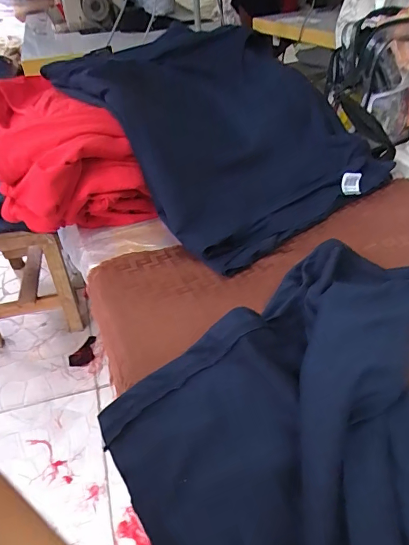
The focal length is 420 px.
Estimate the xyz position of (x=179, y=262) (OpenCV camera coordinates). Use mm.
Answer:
(-30, -12, 505)

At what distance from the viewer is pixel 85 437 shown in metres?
1.05

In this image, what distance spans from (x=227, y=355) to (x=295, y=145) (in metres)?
0.39

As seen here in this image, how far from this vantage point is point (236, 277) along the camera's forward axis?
487 mm

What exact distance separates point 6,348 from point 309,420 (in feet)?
3.92

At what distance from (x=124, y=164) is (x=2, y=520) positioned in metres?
0.40

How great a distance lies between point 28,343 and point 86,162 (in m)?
0.94

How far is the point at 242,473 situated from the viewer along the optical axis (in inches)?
11.75

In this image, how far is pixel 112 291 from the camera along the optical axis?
46.9 cm

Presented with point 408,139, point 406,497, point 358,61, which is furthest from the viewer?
point 408,139

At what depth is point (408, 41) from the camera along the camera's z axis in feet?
2.11

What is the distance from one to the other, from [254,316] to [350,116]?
0.48m

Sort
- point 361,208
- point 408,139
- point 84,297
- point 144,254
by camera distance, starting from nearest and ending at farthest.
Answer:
point 144,254
point 361,208
point 408,139
point 84,297

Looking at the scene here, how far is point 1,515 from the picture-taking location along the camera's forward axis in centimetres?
23.2

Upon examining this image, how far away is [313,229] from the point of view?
0.56 meters

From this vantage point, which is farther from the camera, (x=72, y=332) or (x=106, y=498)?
(x=72, y=332)

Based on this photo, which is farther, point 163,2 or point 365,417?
point 163,2

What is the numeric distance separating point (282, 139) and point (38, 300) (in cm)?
92.0

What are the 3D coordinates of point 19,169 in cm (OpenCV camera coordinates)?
(-22.1, -12.3, 49.7)

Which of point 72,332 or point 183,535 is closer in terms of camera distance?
point 183,535

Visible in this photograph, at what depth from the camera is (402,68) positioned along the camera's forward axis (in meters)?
0.66

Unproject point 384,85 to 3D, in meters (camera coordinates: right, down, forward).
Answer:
(0.284, -0.295, 0.657)

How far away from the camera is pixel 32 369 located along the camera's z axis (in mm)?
1206
